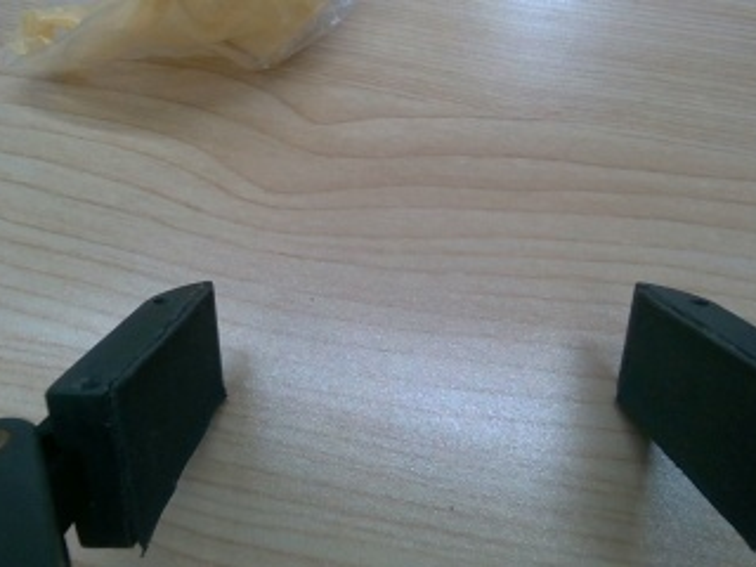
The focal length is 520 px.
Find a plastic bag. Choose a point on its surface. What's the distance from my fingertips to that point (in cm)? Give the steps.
Where the fingertips would meet: at (415, 313), depth ≈ 11.2 cm
Plastic bag: at (251, 31), depth ≈ 13.8 cm
Forward = object depth - fingertip depth = 13.8 - 11.2 = 2.6 cm
Right of the fingertips ≈ -4.2 cm
Down from the fingertips ≈ -7.4 cm
Straight-line distance = sqrt(forward^2 + right^2 + down^2) = sqrt(2.6^2 + (-4.2)^2 + (-7.4)^2) = 8.9 cm
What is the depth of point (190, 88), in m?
0.144
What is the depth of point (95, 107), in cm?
14.1
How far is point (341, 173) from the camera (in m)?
0.130
